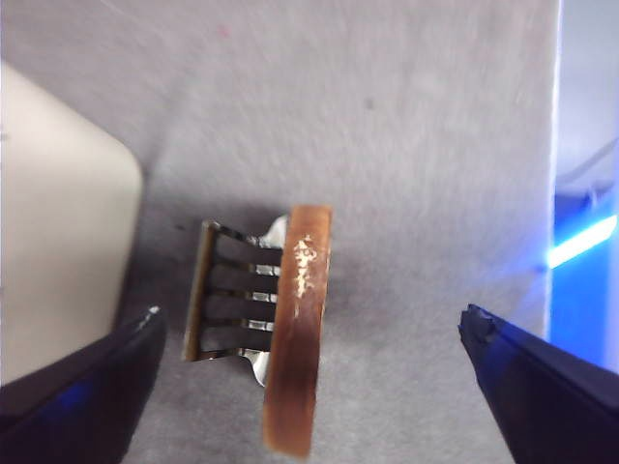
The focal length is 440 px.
sensor-to-pixel (77, 168) distance (mm) ... 243
pixel (95, 327) distance from lens (mm) ... 278
camera range to pixel (14, 235) (mm) ... 205
pixel (528, 93) observed depth (mm) ... 313
depth reading for pixel (282, 33) (mm) ... 348
pixel (234, 113) range from camera (mm) ... 340
pixel (282, 33) / pixel (528, 93) distance (mm) ... 190
